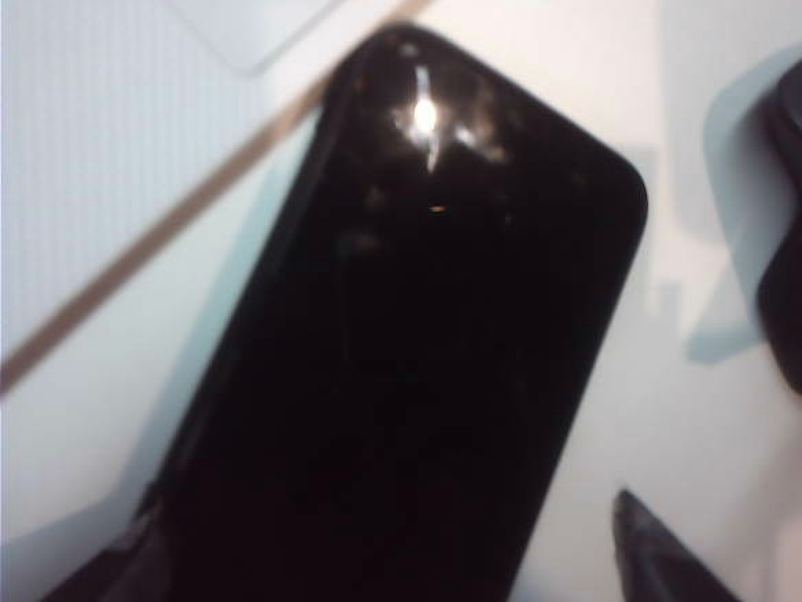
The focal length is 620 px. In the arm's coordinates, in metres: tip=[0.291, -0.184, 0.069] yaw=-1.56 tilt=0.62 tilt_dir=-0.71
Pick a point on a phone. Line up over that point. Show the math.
Phone: pixel (414, 356)
Going straight down, the gripper lands at: (334, 454)
Offset right in the image ≈ 0.016 m
Offset up in the image ≈ 0.019 m
Image right, in the arm's axes = (cos(yaw), sin(yaw)) = (cos(-1.56), sin(-1.56)) = (0.011, -1.000)
Image up, in the arm's axes = (-sin(yaw), cos(yaw)) = (1.000, 0.011)
Move = offset right * image right + offset up * image up = 0.016 * (0.011, -1.000) + 0.019 * (1.000, 0.011) = (0.019, -0.016) m
New position = tip + move = (0.291, -0.184) + (0.019, -0.016) = (0.310, -0.200) m
Distance to move = sqrt(0.019^2 + (-0.016)^2) = 0.025 m
Lined up before the move (within 0.02 m)? 0.025 >= 0.02, so no
